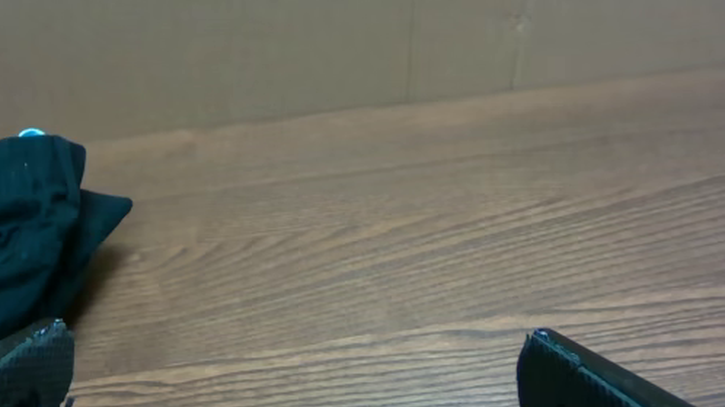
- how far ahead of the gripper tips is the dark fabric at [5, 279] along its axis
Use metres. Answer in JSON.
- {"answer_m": 0.12}
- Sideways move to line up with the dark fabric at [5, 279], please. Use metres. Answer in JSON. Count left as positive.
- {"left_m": 0.15}
